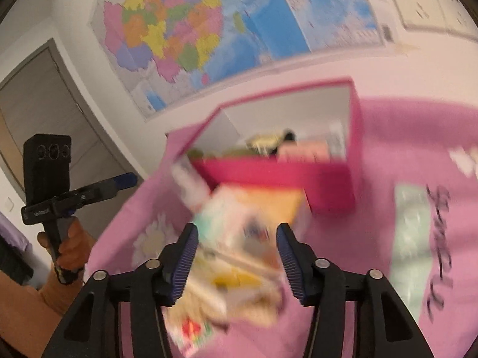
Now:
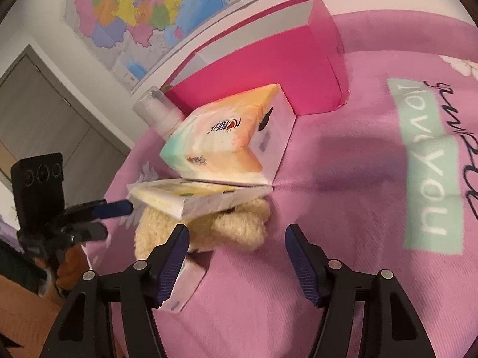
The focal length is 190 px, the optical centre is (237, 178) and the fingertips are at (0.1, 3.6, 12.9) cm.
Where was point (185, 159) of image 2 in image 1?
[213, 242]
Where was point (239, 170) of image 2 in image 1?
[260, 263]
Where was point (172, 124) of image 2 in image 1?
[199, 198]
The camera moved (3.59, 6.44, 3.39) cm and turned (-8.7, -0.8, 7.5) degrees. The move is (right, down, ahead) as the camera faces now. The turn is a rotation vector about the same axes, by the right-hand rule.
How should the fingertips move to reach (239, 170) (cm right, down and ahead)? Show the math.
Same point in image 1: (260, 263)
Lens distortion: too large to triangulate
Depth by eye ≈ 15.1 cm
Right of the camera = (x - centre x) * depth / focal length = (239 - 237) * 15.1 / 190 = 0.2 cm
Down from the camera = (y - centre y) * depth / focal length = (170 - 178) * 15.1 / 190 = -0.6 cm
Offset = (right, down, depth) - fingertips = (0.2, -0.6, 15.1) - (0.1, 3.6, 12.9) = (0.1, -4.2, 2.2) cm
Would closing now pinch that exact spot? no
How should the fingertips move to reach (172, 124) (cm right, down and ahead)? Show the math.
Same point in image 1: (199, 198)
Lens distortion: too large to triangulate
Depth by eye ≈ 22.1 cm
Right of the camera ≈ -8.2 cm
Down from the camera ≈ -6.8 cm
Offset = (right, down, depth) - fingertips = (-8.2, -6.8, 22.1) - (0.1, 3.6, 12.9) = (-8.3, -10.4, 9.2) cm
Would closing now pinch that exact spot? no
